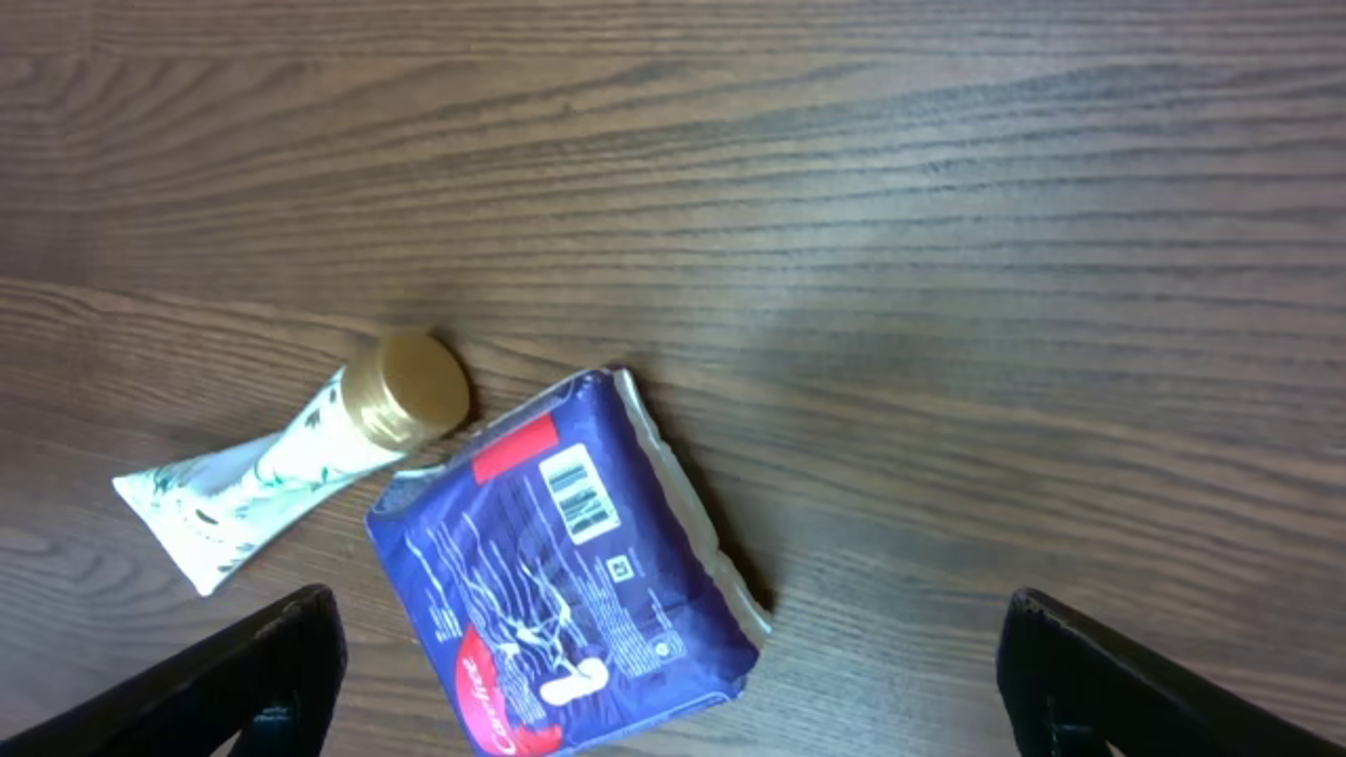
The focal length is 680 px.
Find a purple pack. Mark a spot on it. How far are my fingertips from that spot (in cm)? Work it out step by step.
Where the fingertips would meet: pixel (665, 625), depth: about 9.5 cm
Purple pack: pixel (592, 623), depth: about 24.9 cm
Forward = object depth - fingertip depth = 24.9 - 9.5 = 15.4 cm
Right of the fingertips: about -2.7 cm
Down from the fingertips: about 5.6 cm
Distance = sqrt(forward^2 + right^2 + down^2) = sqrt(15.4^2 + (-2.7)^2 + 5.6^2) = 16.6 cm
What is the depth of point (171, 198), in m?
0.358
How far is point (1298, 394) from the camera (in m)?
0.224
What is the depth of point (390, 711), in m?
0.360
